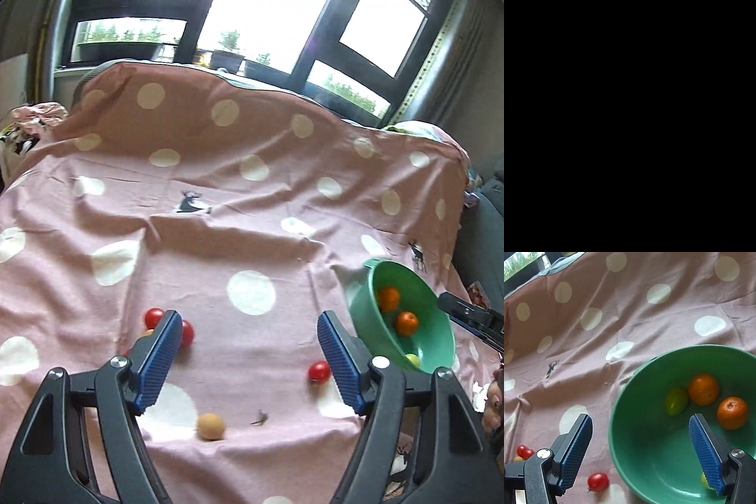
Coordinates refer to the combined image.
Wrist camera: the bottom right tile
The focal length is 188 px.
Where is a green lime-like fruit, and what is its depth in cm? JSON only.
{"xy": [676, 400], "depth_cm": 25.9}
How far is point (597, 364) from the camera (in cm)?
39.1
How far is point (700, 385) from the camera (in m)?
0.246
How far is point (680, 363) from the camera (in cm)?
25.7
